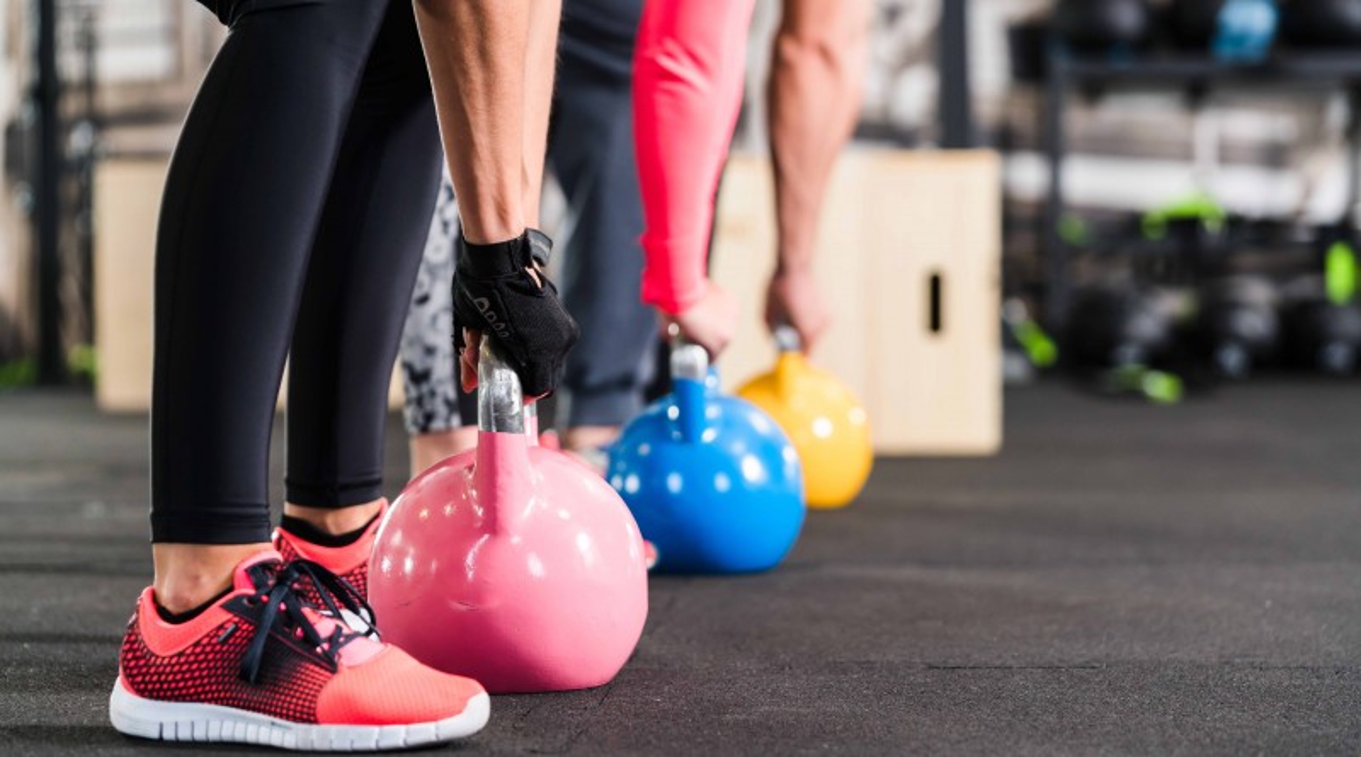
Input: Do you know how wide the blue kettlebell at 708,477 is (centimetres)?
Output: Somewhere near 18.0 cm.
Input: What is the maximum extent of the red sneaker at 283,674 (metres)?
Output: It's 0.275 m long.
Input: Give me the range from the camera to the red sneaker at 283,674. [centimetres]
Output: 172.6 cm from the camera.
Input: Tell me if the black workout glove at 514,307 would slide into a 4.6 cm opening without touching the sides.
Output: No.
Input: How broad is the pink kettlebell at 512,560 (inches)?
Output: Probably around 8.6 in.
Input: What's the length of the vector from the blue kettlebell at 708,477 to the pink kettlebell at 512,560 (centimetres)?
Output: Roughly 56.4 cm.
